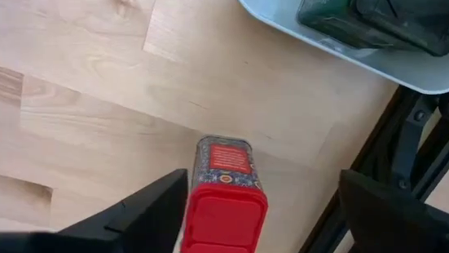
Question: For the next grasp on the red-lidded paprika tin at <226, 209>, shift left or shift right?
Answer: left

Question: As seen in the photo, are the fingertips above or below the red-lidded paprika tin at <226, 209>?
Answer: above

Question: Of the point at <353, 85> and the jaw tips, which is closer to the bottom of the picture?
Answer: the jaw tips

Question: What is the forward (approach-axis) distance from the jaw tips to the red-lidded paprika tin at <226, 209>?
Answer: approx. 0.033 meters

